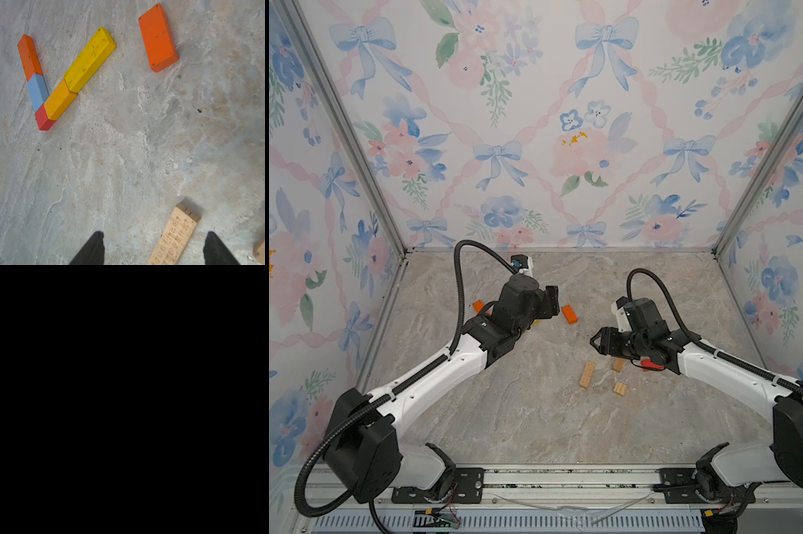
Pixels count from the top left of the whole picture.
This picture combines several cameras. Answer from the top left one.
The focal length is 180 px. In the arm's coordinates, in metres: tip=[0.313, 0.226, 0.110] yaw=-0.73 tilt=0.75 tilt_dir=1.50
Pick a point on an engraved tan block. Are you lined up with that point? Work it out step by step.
Engraved tan block: pixel (172, 245)
Spot straight below the gripper: (207, 203)
Gap right in the image ~ -0.031 m
Gap up in the image ~ -0.039 m
Image right, in the arm's axes = (cos(yaw), sin(yaw)) = (cos(-0.73), sin(-0.73)) = (0.745, -0.667)
Image up, in the arm's axes = (-sin(yaw), cos(yaw)) = (0.667, 0.745)
Move = gap right * image right + gap up * image up = -0.031 * (0.745, -0.667) + (-0.039) * (0.667, 0.745) = (-0.049, -0.008) m
Target = tip + move = (0.313, 0.226) + (-0.049, -0.008) = (0.264, 0.218) m
Distance to move = sqrt((-0.049)**2 + (-0.008)**2) = 0.050 m
Lined up (within 0.02 m)? 0.050 >= 0.02, so no
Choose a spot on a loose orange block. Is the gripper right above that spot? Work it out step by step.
Loose orange block: pixel (158, 38)
Spot straight below the gripper: (207, 203)
Gap right in the image ~ -0.041 m
Gap up in the image ~ 0.159 m
Image right, in the arm's axes = (cos(yaw), sin(yaw)) = (cos(-0.73), sin(-0.73)) = (0.745, -0.667)
Image up, in the arm's axes = (-sin(yaw), cos(yaw)) = (0.667, 0.745)
Move = gap right * image right + gap up * image up = -0.041 * (0.745, -0.667) + 0.159 * (0.667, 0.745) = (0.076, 0.146) m
Target = tip + move = (0.313, 0.226) + (0.076, 0.146) = (0.389, 0.372) m
Distance to move = sqrt(0.076**2 + 0.146**2) = 0.165 m
Lined up (within 0.02 m)? 0.165 >= 0.02, so no
